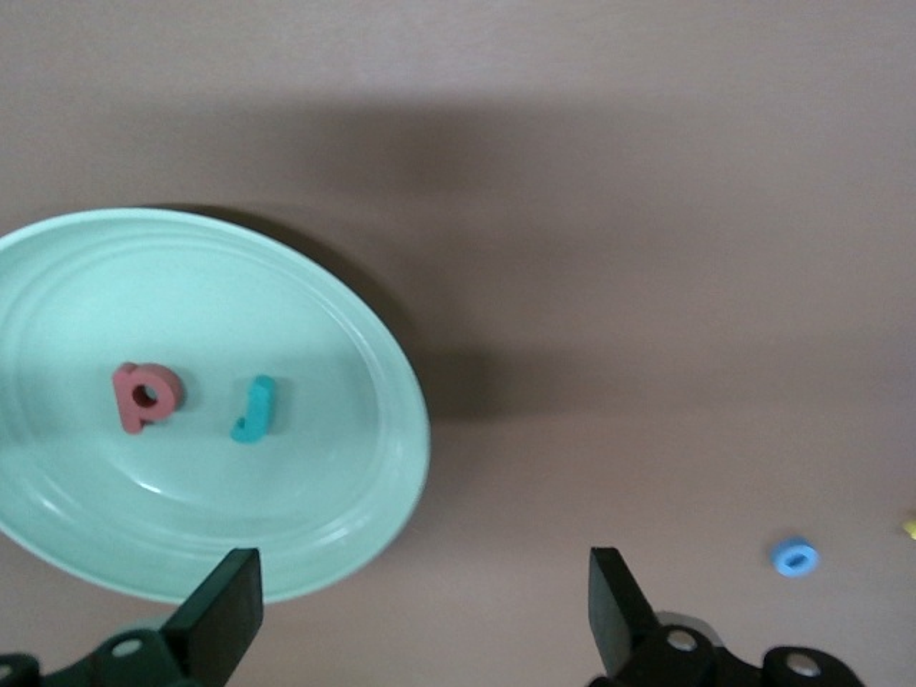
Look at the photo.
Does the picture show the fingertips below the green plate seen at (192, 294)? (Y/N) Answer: Y.
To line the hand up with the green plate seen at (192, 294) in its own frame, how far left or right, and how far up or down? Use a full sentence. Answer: The sideways and vertical offset from the gripper's axis to the green plate seen at (192, 294) is 0.096 m left and 0.079 m up.
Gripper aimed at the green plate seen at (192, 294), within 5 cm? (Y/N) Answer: N
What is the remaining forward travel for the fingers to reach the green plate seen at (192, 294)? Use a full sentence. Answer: In the gripper's forward direction, the gap from the tips to the green plate seen at (192, 294) measures 0.061 m.
